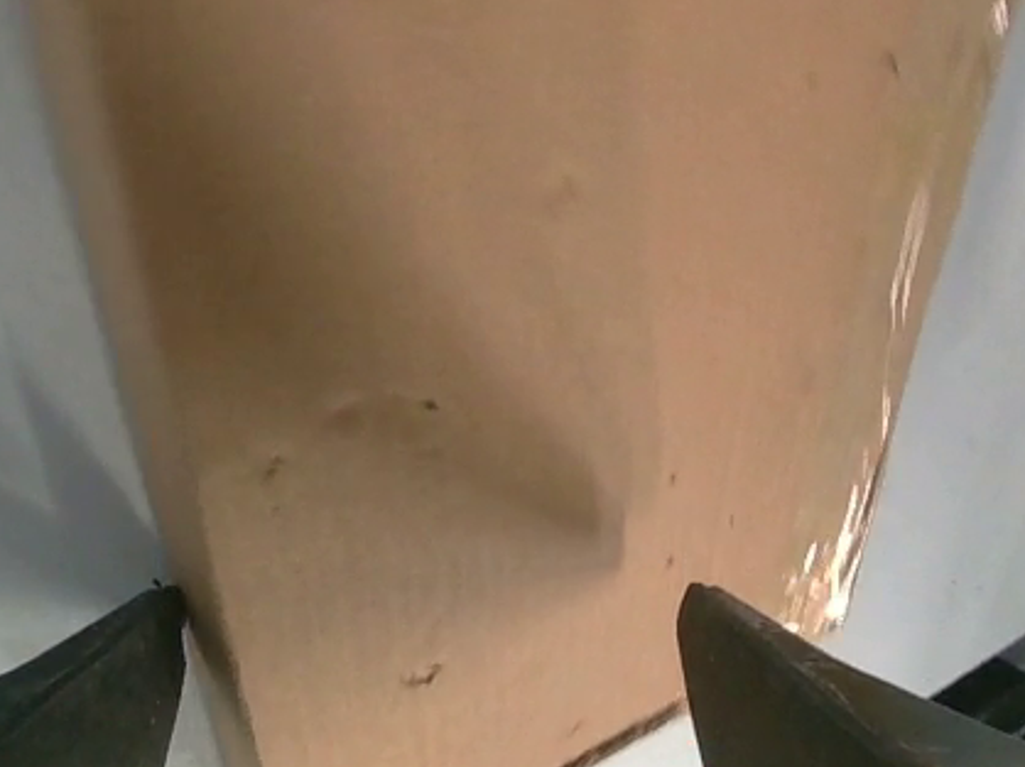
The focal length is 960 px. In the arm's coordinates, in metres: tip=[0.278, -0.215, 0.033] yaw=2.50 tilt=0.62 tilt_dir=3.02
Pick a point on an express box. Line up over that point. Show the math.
Express box: pixel (555, 319)
Spot straight below the gripper: (428, 587)
Error right in the image ≈ 0.016 m
Error up in the image ≈ 0.045 m
Image right, in the arm's axes = (cos(yaw), sin(yaw)) = (cos(2.50), sin(2.50)) = (-0.801, 0.598)
Image up, in the arm's axes = (-sin(yaw), cos(yaw)) = (-0.598, -0.801)
Move = error right × image right + error up × image up = 0.016 × (-0.801, 0.598) + 0.045 × (-0.598, -0.801) = (-0.040, -0.026) m
New position = tip + move = (0.278, -0.215) + (-0.040, -0.026) = (0.238, -0.241) m
Distance to move = √((-0.040)² + (-0.026)²) = 0.048 m
Lined up before moving (within 0.02 m)? 0.048 ≥ 0.02, so no
